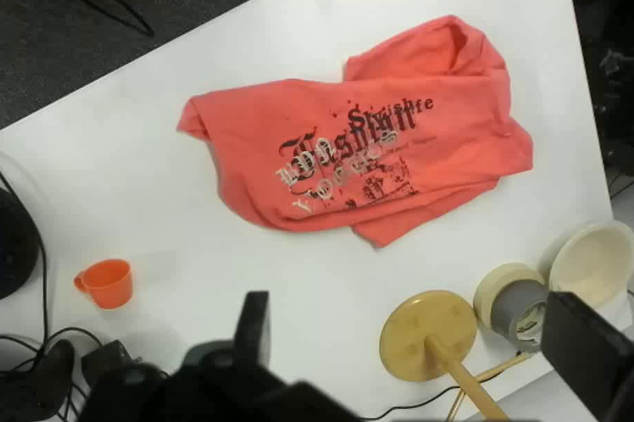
Query: Let's figure out how wide the cloth seen at (359, 152) is. Tell me briefly.
Result: Close to 23.5 centimeters.
Query: The cloth seen at (359, 152), length end to end? Answer in a sentence.
Result: It's about 39.8 centimeters long.
Query: I want to know how far the red-orange cup seen at (107, 283) is from the camera. Tell me briefly.
Result: About 62.9 centimeters.
Query: Pick the farther one: the wooden peg stand seen at (429, 335) or the cloth seen at (359, 152). Tell me briefly.
Result: The wooden peg stand.
